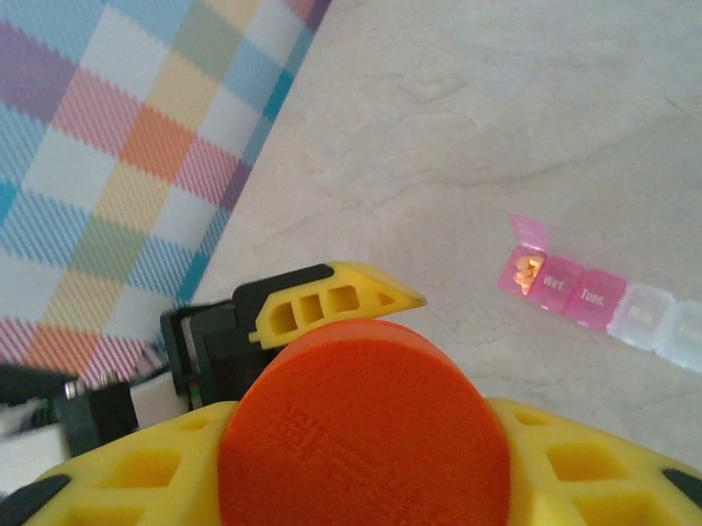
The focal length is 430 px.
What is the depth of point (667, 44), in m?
0.344
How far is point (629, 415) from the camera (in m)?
0.287
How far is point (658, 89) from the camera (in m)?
0.337
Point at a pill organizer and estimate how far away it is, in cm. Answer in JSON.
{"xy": [597, 298], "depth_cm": 30.1}
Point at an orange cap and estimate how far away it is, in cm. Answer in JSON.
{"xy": [361, 438], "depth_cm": 6.8}
